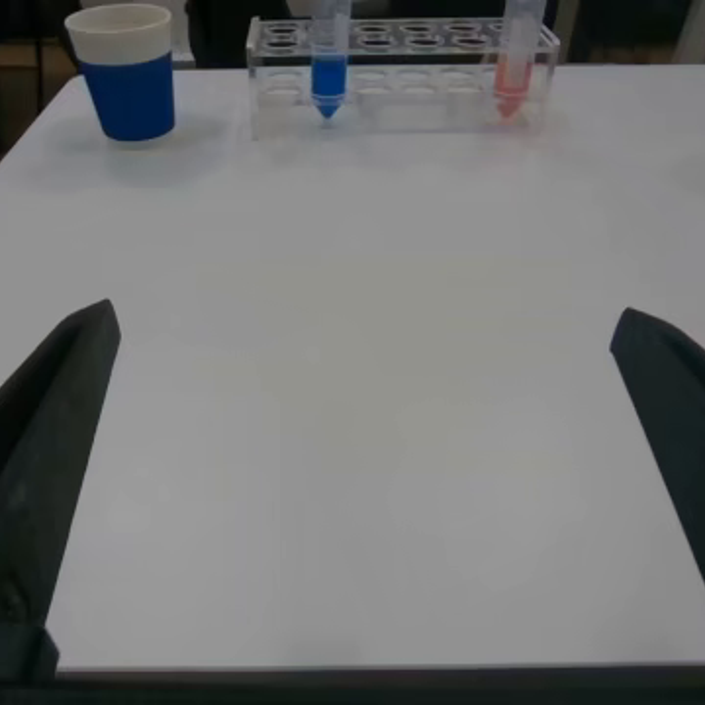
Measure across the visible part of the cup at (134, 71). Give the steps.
Physical size ≈ 6.4 cm
Endpoints: (82, 73), (170, 71)
Apparent size = sqrt((170 - 82)^2 + (73 - 71)^2) = 88 px
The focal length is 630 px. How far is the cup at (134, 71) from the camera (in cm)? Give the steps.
Distance = focal length * physical size / apparent size = 630 * 6.4 / 88 = 45.8 cm
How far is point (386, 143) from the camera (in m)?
0.51
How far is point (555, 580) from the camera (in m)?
0.24
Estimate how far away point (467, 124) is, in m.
0.53
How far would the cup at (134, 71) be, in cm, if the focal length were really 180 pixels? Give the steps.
Distance = focal length * physical size / apparent size = 180 * 6.4 / 88 = 13.1 cm
